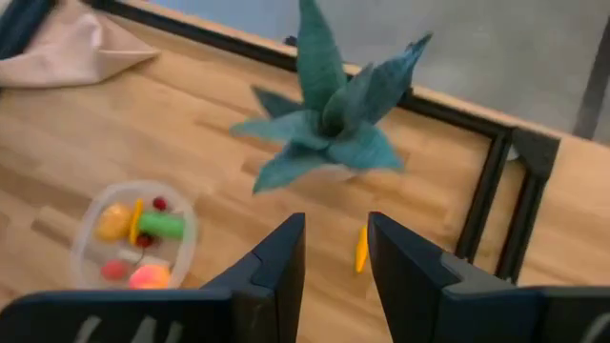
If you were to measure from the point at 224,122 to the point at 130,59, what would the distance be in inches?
8.98

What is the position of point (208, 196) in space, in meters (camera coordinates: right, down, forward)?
(-0.160, 0.038, 0.488)

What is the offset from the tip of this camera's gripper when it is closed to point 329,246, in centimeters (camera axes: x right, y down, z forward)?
(1.9, 8.8, 33.7)

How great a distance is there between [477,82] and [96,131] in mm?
1320

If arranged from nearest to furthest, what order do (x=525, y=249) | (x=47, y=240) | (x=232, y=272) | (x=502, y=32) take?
(x=232, y=272)
(x=525, y=249)
(x=47, y=240)
(x=502, y=32)

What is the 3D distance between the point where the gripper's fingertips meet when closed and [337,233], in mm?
348

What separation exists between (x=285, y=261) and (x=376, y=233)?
3.6cm

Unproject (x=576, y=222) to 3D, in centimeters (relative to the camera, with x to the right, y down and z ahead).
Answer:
(36.1, 6.8, 41.1)

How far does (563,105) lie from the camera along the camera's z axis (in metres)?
1.192

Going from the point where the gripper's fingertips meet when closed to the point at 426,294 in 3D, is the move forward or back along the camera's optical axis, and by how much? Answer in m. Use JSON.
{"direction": "back", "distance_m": 0.046}

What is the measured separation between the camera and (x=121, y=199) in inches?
18.56

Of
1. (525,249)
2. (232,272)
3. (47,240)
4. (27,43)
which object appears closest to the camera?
(232,272)

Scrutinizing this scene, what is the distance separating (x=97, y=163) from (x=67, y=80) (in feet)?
0.614

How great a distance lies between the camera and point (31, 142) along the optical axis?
55.9cm

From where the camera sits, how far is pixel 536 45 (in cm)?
126.4

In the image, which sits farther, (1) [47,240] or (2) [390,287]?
(1) [47,240]

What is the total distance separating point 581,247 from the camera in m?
0.404

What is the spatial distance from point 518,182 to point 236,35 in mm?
515

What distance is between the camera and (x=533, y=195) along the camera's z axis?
41.7 centimetres

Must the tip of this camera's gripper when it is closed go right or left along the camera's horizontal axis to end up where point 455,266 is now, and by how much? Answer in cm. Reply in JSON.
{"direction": "right", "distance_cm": 2.1}

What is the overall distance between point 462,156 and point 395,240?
42.6 cm

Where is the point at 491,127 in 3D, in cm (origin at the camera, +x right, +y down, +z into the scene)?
(26.8, -6.7, 44.9)

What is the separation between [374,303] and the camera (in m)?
0.420

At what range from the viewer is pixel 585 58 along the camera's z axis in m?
1.226

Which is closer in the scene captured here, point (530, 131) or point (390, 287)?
point (390, 287)

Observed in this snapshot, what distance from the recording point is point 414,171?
1.500 feet

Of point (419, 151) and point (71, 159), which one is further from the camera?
point (71, 159)
